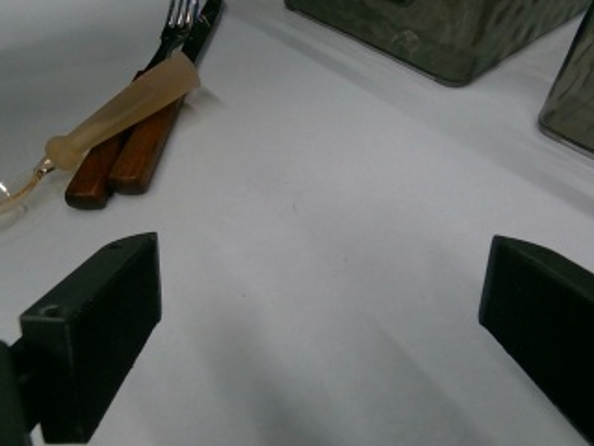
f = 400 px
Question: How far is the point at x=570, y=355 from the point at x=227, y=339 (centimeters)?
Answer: Around 9.3 centimeters.

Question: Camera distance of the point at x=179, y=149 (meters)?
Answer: Around 0.193 meters.

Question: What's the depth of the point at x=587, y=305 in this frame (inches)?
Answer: Around 2.7 inches.

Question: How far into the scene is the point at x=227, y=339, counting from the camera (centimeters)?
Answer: Around 13.1 centimeters.

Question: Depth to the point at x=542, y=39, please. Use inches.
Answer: Around 9.0 inches.

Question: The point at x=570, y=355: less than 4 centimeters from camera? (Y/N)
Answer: N.

